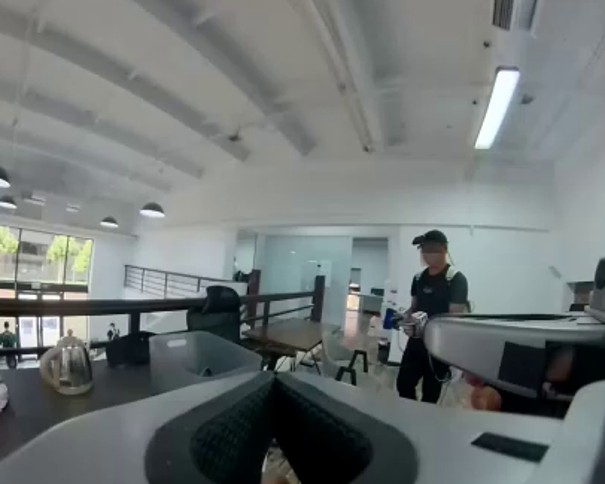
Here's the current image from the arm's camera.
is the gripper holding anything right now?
no, nothing that i can see
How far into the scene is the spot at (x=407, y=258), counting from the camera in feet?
13 feet
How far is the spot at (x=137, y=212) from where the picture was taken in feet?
19 feet
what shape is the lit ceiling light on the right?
a long, thin rectangle
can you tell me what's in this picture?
a bright white room with ceiling beams, where a person in dark clothes and a cap stands near a table and chairs, with a metal kettle on a dark surface to the left and gripper parts in the foreground.
